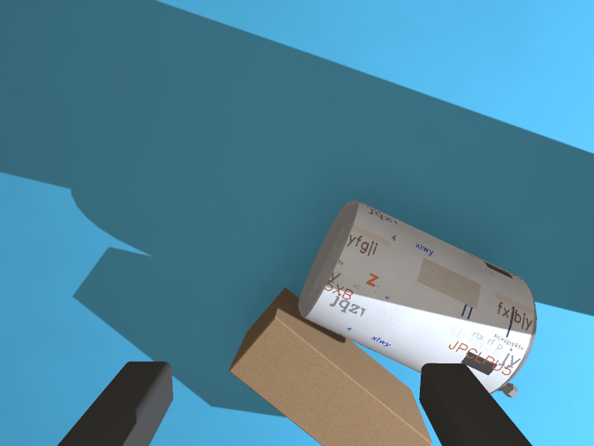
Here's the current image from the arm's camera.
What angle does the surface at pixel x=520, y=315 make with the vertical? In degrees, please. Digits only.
55
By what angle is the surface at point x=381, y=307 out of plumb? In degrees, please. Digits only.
84
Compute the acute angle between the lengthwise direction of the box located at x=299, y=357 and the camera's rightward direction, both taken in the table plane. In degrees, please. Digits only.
39
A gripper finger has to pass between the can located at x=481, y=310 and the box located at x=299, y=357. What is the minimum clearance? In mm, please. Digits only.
6
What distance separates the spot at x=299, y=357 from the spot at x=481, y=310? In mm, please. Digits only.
99
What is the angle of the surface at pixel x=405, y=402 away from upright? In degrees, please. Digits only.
0
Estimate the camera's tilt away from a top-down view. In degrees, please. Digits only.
9
